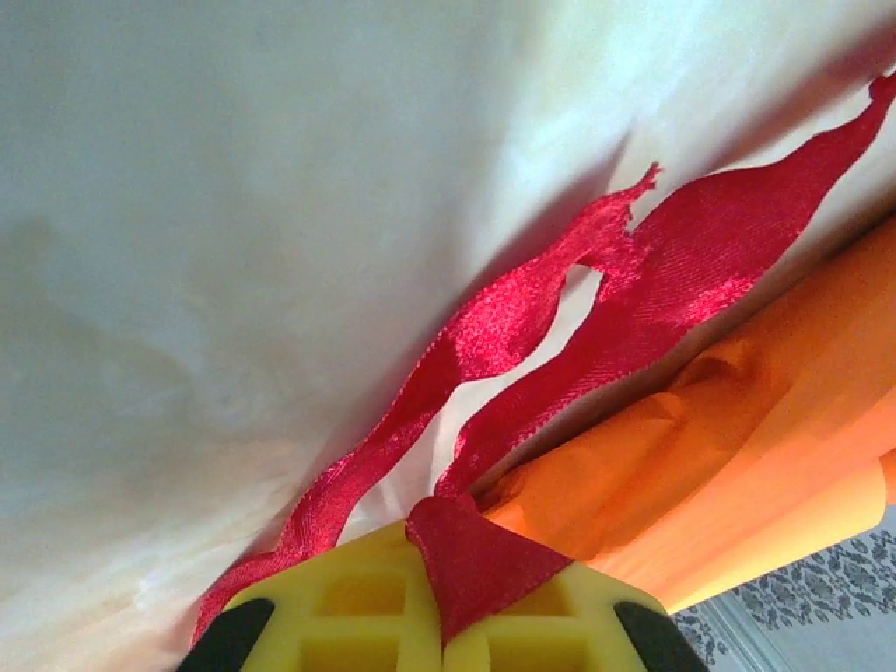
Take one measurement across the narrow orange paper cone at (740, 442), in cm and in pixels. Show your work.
Actual size ≈ 6.7 cm
Opposite edges: (688, 364), (813, 550)
Size in the image = √((813 − 688)² + (550 − 364)²) = 224 px
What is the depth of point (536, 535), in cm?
15.2
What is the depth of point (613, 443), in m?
0.162
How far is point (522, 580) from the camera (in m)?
0.070
